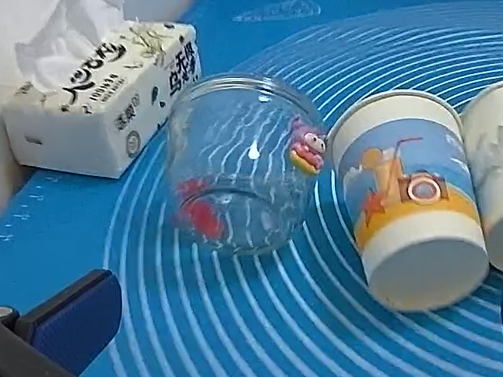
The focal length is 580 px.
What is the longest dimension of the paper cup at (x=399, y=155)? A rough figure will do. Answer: My estimate is 101 mm.
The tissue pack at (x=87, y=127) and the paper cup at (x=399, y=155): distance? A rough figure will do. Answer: About 188 mm apart.
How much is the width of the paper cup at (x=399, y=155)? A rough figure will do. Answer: About 53 mm across.
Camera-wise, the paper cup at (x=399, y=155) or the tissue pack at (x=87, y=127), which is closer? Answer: I'd say the paper cup.
